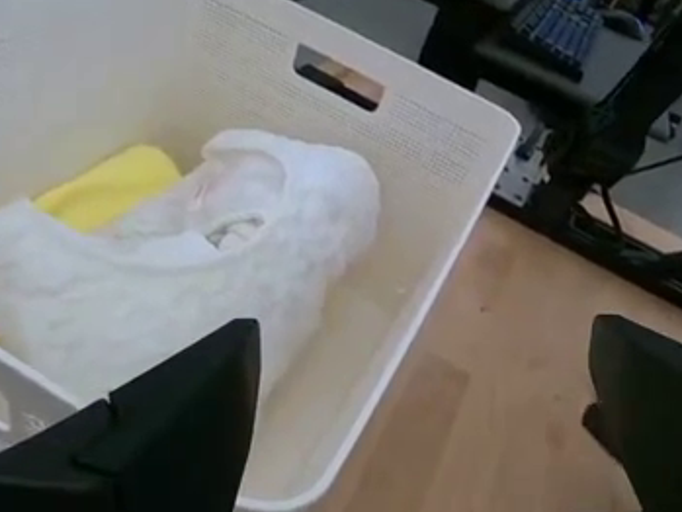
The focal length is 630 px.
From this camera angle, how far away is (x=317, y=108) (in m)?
0.52

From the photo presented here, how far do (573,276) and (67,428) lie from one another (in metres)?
0.72

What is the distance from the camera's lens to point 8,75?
388mm

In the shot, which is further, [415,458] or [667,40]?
[667,40]

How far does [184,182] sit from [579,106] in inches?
28.92

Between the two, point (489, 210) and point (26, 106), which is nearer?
point (26, 106)

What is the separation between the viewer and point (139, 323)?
1.155 feet

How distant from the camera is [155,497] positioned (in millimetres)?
69

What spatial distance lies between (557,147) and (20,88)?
59.4 centimetres

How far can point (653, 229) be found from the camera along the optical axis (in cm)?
86.6

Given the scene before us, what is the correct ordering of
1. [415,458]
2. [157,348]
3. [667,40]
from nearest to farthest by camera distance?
[157,348] < [415,458] < [667,40]

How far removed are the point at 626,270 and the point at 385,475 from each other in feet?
1.49

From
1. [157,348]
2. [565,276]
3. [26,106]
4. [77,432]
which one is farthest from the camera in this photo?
[565,276]

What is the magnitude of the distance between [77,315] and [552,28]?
1011 millimetres

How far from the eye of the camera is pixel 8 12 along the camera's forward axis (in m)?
0.36

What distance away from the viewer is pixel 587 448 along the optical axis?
0.54 metres

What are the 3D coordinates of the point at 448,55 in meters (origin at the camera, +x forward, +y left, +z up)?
(1.085, -0.188, 0.350)

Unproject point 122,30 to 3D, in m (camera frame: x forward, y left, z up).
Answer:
(0.459, 0.160, 0.165)

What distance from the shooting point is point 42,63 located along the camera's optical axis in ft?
1.34

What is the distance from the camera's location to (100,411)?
0.07 m

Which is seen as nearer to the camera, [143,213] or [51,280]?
[51,280]

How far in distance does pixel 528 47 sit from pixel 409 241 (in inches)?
25.60

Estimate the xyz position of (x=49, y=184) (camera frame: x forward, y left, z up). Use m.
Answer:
(0.471, 0.215, 0.053)
